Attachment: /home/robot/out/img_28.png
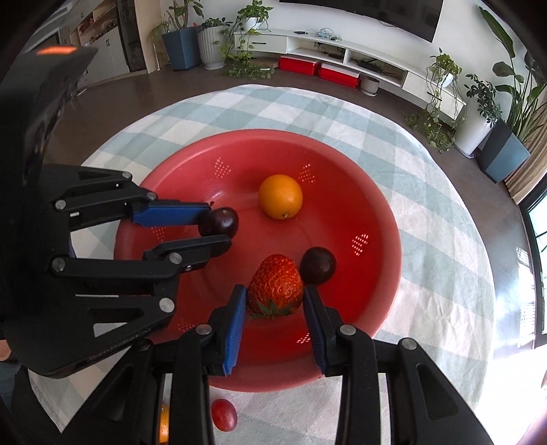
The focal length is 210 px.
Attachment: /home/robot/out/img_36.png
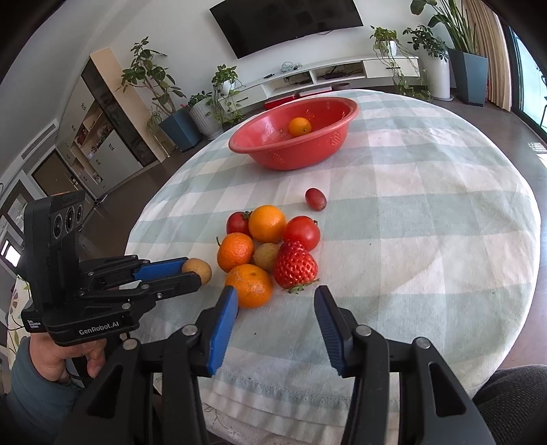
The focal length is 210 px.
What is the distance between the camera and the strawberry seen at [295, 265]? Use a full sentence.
As far as I can tell, the strawberry seen at [295, 265] is 14.6 centimetres from the camera.
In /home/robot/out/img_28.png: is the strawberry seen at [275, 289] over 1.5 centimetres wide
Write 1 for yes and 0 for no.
1
